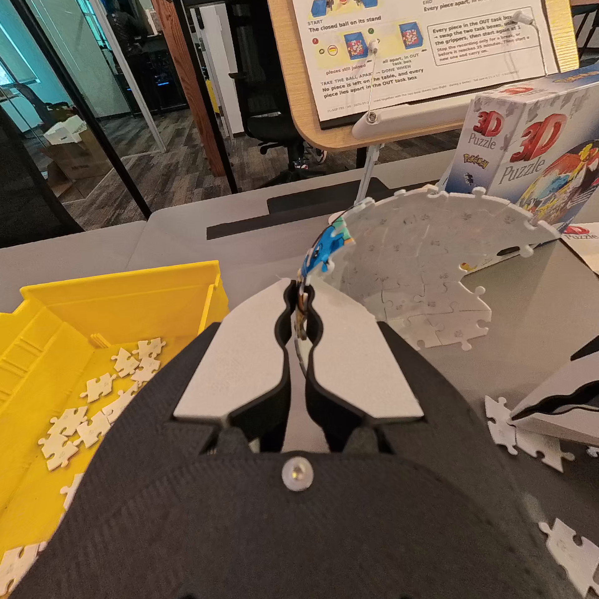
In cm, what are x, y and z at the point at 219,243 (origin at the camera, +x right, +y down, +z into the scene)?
(-14.9, -10.4, 46.6)

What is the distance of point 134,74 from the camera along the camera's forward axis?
4285 millimetres

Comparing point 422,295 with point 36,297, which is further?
point 36,297

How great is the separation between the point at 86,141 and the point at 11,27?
2.462m

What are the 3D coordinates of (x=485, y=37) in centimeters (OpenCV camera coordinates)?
(21.1, -29.7, 28.6)

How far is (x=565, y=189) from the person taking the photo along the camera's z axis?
285 millimetres

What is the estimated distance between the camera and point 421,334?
0.617 feet

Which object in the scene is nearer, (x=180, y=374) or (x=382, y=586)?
(x=382, y=586)

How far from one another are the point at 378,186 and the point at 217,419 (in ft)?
1.913

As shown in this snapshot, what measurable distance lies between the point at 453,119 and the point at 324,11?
0.605 ft

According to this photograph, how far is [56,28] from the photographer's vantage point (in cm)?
385.1

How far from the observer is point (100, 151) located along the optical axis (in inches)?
119.30

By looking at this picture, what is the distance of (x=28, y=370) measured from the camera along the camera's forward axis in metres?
0.252

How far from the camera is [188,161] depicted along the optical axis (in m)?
3.017

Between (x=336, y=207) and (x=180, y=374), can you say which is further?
(x=336, y=207)

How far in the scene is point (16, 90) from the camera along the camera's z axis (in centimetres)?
345.6

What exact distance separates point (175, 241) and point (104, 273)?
13.1cm

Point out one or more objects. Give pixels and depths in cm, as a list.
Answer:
- half-built puzzle ball [421, 259]: 17.9 cm
- yellow bin [129, 291]: 27.1 cm
- instruction board [421, 48]: 28.2 cm
- puzzle box [535, 155]: 23.4 cm
- grey table [518, 307]: 29.4 cm
